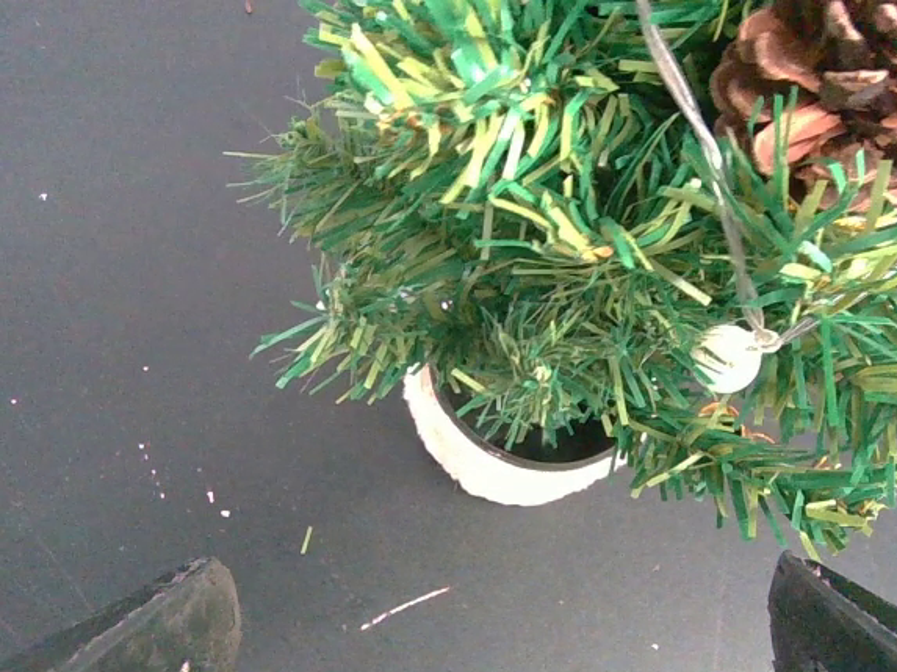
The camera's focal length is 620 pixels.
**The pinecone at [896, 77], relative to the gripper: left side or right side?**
right

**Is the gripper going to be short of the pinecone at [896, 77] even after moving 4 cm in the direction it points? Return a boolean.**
false

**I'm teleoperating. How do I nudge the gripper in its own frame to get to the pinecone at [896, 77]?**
right by 5.5 cm / up by 7.3 cm / forward by 2.5 cm

